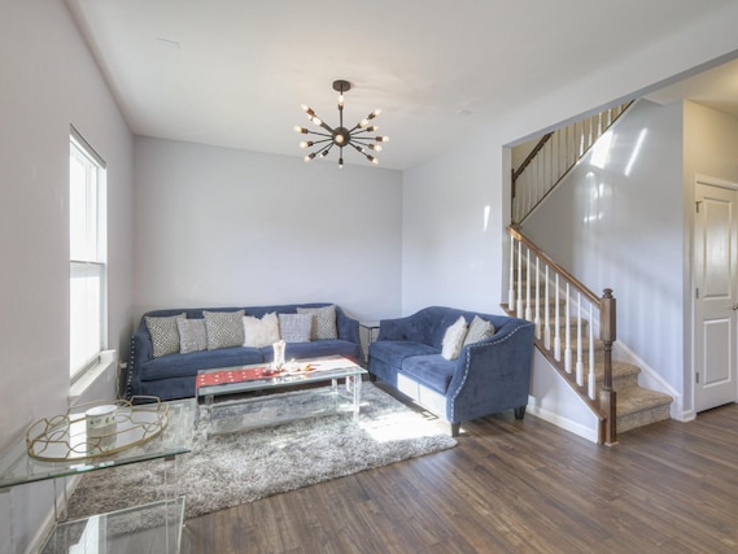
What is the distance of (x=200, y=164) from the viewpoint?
4641 millimetres

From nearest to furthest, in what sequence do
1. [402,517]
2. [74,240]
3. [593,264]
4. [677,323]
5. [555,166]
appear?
[402,517] < [74,240] < [677,323] < [593,264] < [555,166]

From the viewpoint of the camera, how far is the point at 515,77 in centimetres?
293

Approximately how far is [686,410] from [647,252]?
1443 millimetres

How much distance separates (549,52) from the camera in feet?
8.46

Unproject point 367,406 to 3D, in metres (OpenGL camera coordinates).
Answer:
(-0.01, -1.24, -3.65)

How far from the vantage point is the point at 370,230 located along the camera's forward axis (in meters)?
5.58

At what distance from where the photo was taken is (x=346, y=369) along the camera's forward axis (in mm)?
3402

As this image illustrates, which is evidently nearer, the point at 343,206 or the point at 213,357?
the point at 213,357

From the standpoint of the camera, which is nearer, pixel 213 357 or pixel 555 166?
pixel 213 357

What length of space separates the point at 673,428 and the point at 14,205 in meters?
4.59

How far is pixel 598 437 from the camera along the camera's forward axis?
286 cm

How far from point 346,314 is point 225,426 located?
2.52 m

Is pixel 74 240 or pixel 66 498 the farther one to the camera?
pixel 74 240

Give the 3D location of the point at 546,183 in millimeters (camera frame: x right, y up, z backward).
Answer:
(2323, 1217, -4922)

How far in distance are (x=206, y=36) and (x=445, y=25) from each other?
152cm

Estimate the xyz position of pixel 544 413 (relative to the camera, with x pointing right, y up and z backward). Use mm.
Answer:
(1560, -1213, -3355)

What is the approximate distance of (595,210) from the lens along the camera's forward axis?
4058 millimetres

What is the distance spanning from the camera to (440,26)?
2330mm

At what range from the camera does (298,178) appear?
5124mm

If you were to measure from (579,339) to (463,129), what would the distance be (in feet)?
7.95

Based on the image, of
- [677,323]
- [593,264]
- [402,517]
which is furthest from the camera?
[593,264]

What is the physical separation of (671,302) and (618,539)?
93.1 inches
